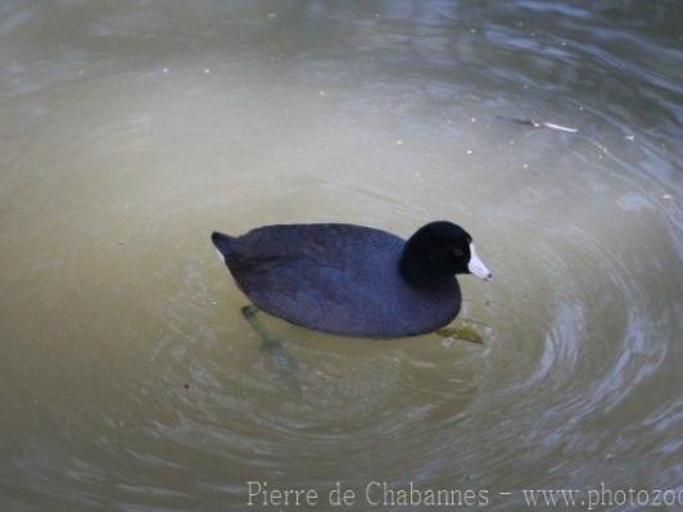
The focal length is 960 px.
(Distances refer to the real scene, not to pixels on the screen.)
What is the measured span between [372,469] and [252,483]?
516 mm

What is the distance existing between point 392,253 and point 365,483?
128 centimetres

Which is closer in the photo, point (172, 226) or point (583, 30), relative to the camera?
point (172, 226)

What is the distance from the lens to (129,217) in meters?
5.60

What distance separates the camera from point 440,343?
4896 millimetres

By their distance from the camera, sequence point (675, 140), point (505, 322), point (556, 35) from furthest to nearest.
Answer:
1. point (556, 35)
2. point (675, 140)
3. point (505, 322)

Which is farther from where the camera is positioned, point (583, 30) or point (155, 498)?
point (583, 30)

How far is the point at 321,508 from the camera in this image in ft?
12.8

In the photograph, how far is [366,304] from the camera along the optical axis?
468cm

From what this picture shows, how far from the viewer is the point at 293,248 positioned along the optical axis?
486 centimetres

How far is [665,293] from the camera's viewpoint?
507 cm

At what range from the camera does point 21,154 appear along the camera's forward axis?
19.9ft

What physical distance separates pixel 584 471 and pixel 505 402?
0.51 m

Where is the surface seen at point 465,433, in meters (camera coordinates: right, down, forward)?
(0.56, 0.79, 4.28)

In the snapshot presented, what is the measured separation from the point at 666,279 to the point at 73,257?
3.24 meters

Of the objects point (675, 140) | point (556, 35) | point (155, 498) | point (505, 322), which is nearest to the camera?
point (155, 498)

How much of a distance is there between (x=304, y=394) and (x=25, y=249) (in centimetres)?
190

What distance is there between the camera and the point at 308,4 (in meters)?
7.89

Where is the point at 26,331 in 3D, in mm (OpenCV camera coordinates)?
(-1557, 374, 4744)

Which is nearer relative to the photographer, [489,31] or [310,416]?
[310,416]

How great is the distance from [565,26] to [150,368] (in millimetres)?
4768

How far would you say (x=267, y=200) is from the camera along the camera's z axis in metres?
5.78

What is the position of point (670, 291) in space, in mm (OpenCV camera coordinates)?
(1758, 192, 5082)
